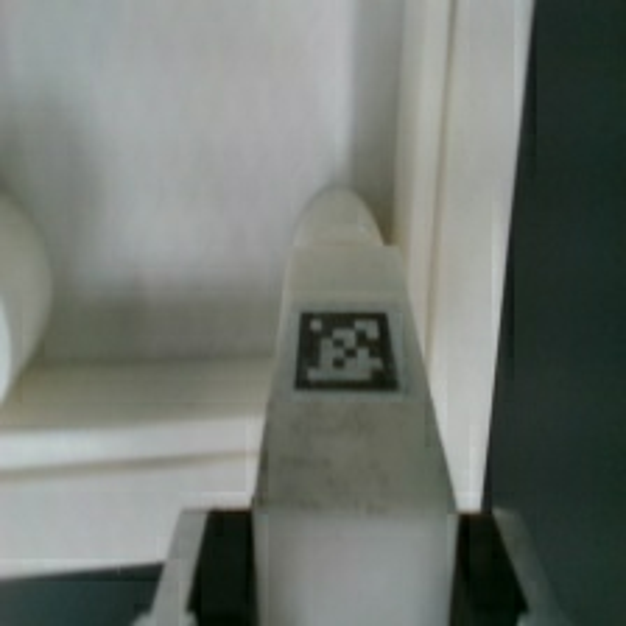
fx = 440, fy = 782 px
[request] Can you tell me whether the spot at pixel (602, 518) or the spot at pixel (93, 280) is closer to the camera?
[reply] The spot at pixel (93, 280)
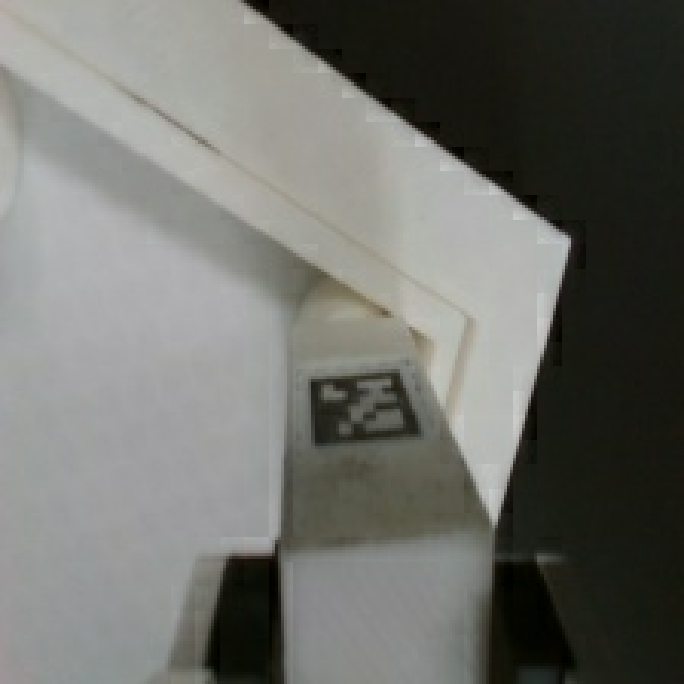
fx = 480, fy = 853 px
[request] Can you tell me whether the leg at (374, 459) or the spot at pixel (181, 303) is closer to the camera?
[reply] The leg at (374, 459)
